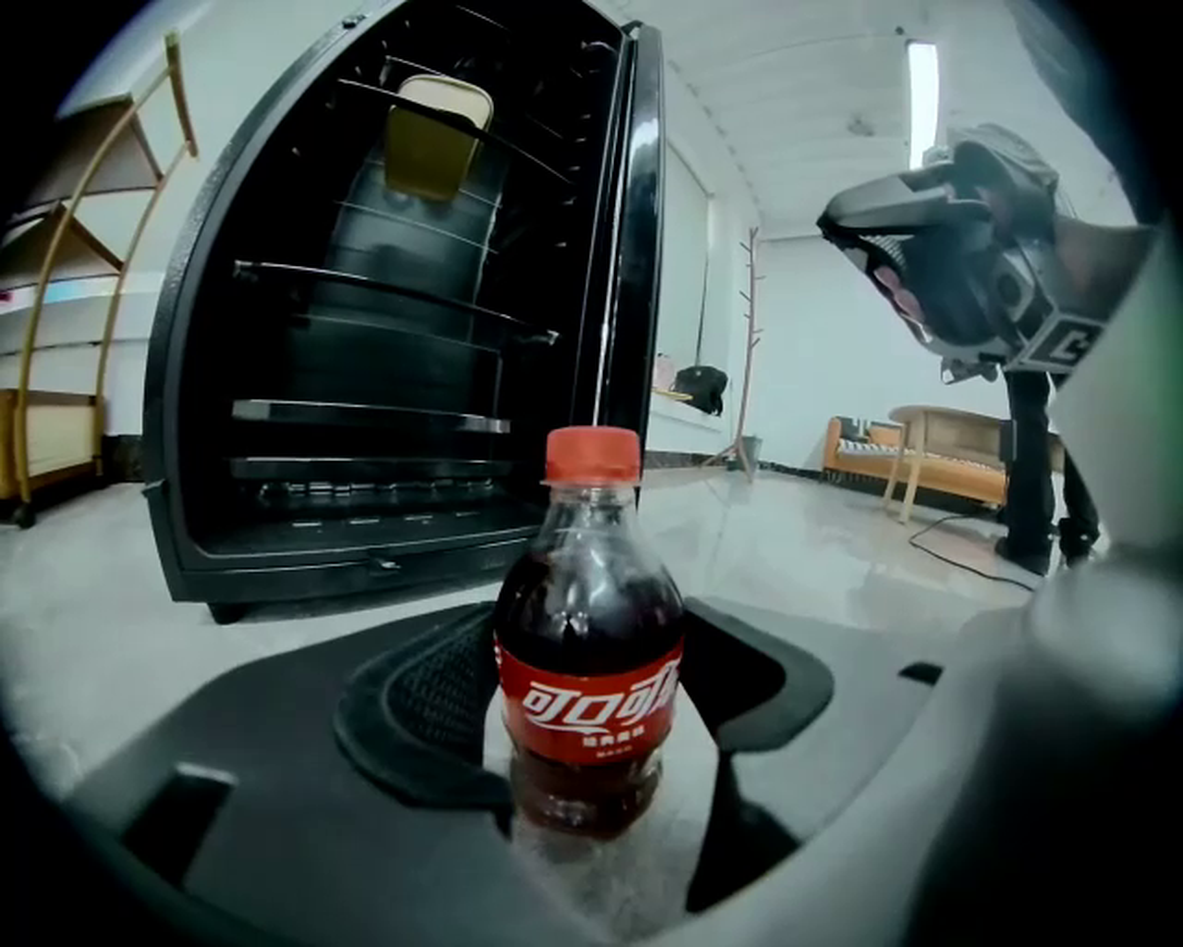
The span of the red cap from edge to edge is 1in.
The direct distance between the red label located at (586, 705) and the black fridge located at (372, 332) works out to 16in.
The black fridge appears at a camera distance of 11in.
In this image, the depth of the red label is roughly 3in.
